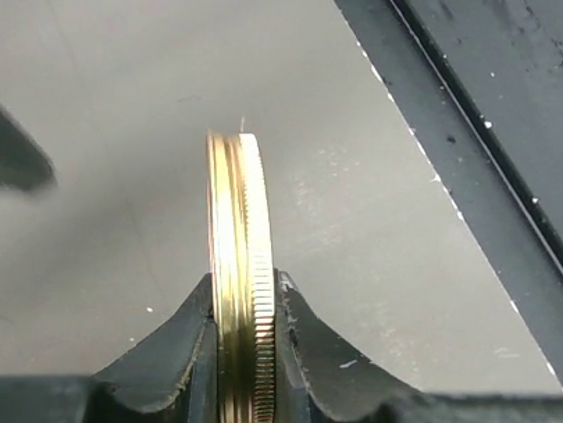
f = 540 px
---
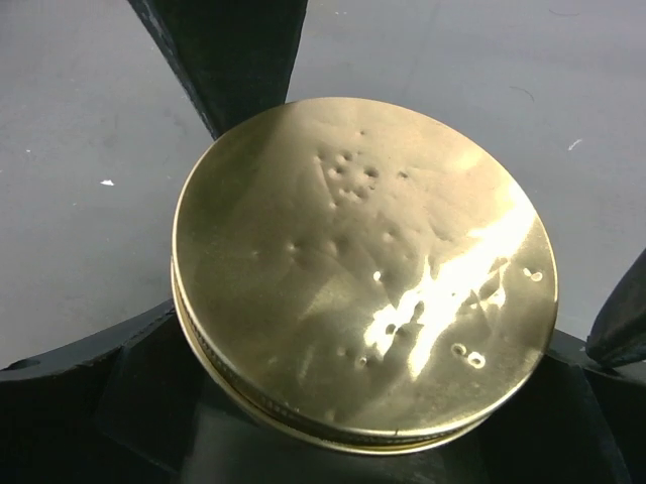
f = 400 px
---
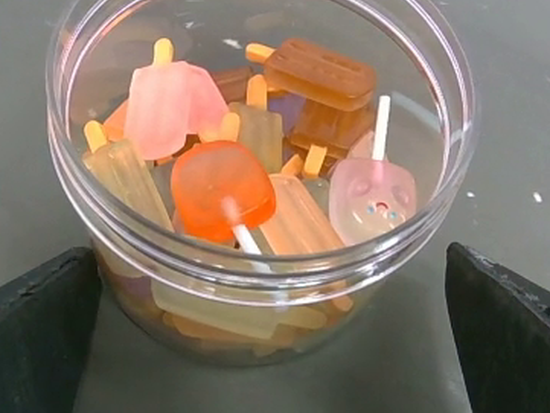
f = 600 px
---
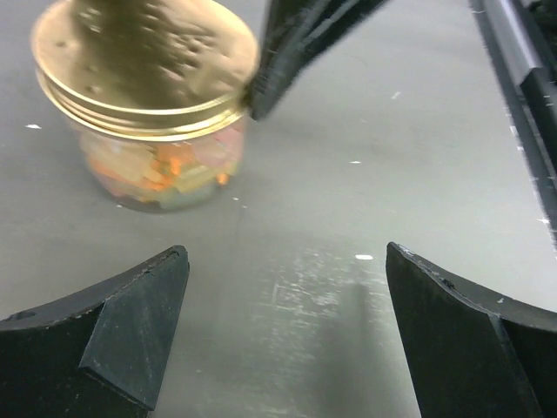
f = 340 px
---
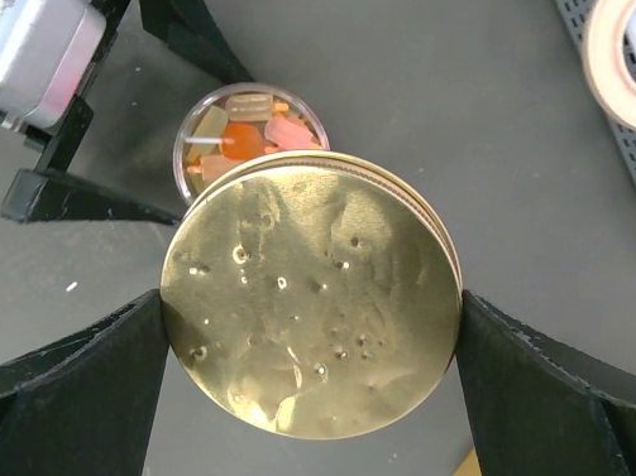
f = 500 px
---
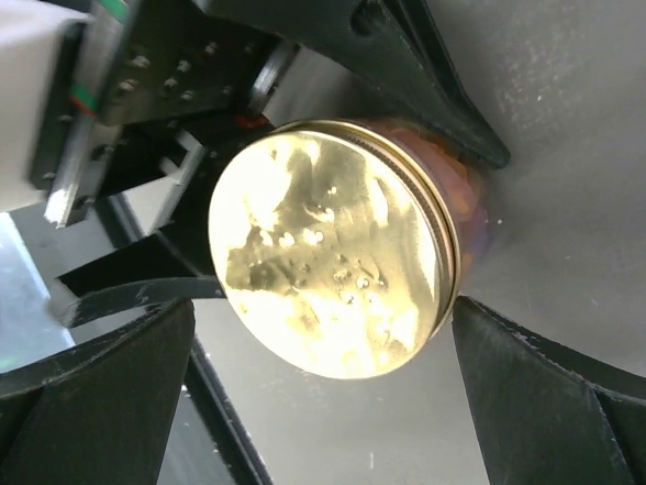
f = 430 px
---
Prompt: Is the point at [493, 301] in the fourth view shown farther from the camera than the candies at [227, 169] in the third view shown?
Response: no

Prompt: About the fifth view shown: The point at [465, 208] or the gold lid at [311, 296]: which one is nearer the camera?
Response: the gold lid at [311, 296]

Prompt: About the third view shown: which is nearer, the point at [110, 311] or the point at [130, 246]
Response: the point at [130, 246]

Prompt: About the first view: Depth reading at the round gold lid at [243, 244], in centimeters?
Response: approx. 10.8 centimetres

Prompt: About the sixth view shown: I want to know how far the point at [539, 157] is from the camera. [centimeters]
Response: approx. 15.2 centimetres

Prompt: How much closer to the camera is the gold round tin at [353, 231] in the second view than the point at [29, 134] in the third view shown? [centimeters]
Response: 9.0 centimetres

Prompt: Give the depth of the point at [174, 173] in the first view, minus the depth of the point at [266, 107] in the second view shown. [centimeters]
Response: 24.5 centimetres

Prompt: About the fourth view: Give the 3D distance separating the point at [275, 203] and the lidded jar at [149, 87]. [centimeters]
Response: approx. 8.5 centimetres

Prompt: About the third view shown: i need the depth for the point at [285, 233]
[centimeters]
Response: approx. 12.7 centimetres

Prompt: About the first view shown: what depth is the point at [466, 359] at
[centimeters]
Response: approx. 30.8 centimetres

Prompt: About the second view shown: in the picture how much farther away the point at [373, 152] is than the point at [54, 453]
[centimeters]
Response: approx. 2.7 centimetres

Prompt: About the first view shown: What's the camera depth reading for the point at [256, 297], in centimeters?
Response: approx. 10.4 centimetres

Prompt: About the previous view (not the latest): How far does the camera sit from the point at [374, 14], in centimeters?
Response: approx. 31.4 centimetres

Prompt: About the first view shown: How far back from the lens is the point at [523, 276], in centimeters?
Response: approx. 32.0 centimetres

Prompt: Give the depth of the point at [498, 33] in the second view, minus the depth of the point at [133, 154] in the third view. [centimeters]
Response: 11.3 centimetres

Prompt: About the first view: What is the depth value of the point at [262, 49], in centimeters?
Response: approx. 36.6 centimetres

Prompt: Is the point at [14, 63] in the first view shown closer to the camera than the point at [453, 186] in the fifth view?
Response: no

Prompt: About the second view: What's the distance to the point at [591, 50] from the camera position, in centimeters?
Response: approx. 23.3 centimetres

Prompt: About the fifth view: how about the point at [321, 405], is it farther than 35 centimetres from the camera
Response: no

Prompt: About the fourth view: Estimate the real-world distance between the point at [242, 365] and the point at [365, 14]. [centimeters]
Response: approx. 14.8 centimetres

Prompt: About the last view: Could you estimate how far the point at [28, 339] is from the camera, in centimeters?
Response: approx. 41.8 centimetres

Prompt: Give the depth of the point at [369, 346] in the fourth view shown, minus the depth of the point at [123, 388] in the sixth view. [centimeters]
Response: 5.0 centimetres

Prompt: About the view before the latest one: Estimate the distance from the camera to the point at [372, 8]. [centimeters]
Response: approx. 31.3 centimetres

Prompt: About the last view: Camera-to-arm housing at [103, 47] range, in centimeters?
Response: approx. 9.2 centimetres

